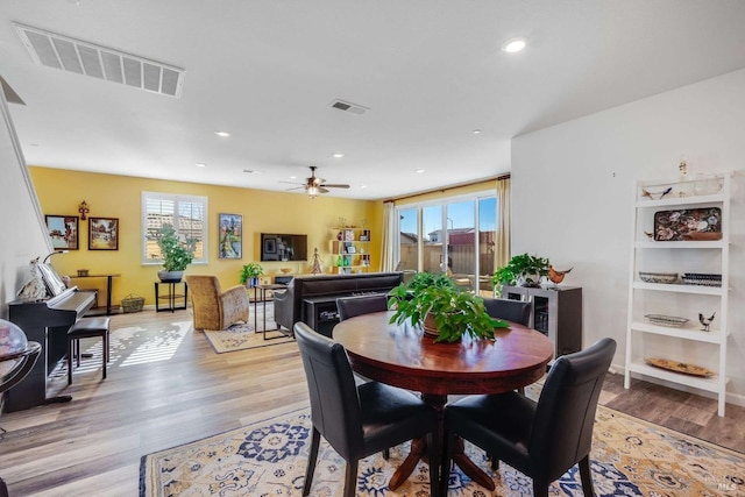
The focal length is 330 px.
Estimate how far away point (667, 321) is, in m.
2.883
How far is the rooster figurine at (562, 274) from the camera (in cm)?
344.5
